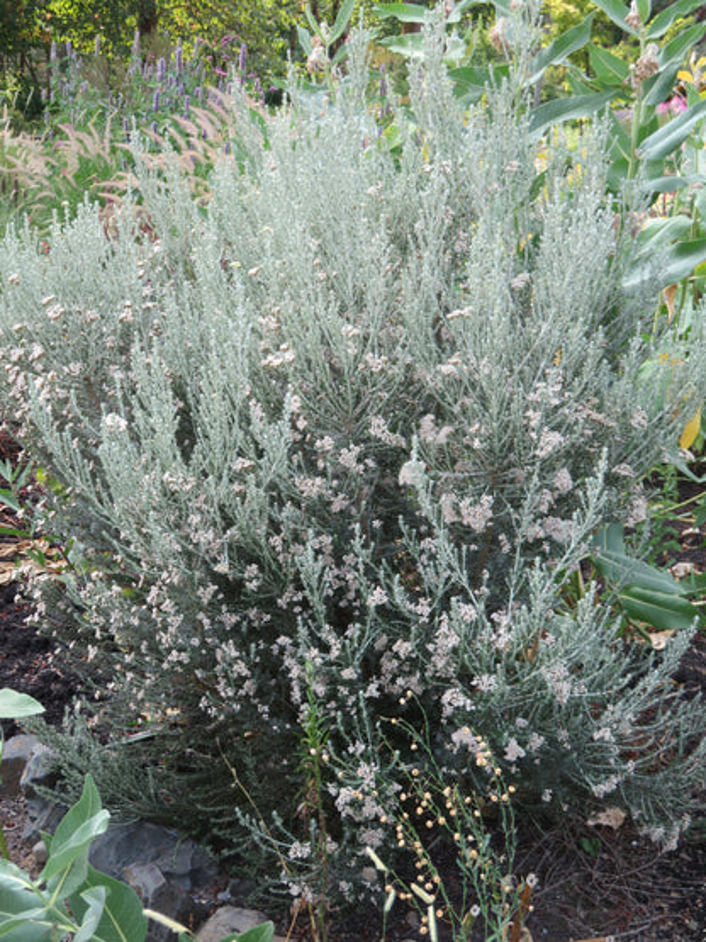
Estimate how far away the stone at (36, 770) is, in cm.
247.7
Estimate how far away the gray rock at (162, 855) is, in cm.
222.1
